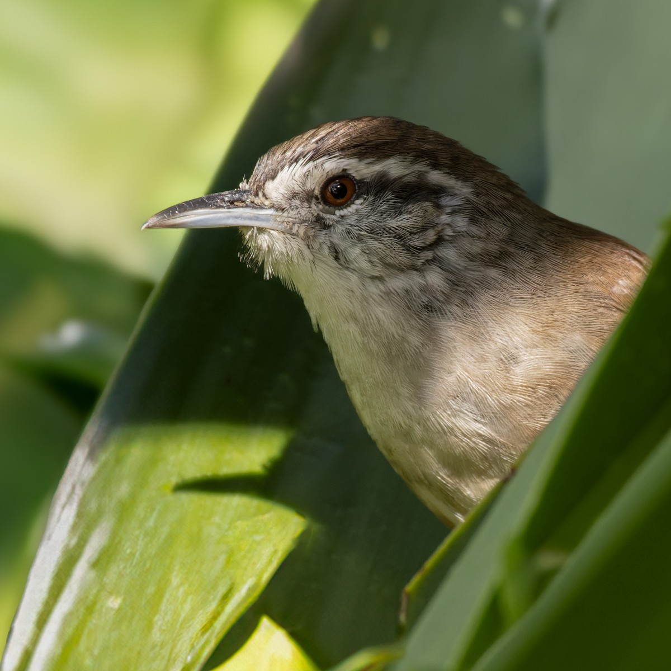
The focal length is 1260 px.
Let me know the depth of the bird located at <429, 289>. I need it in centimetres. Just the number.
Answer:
14.3
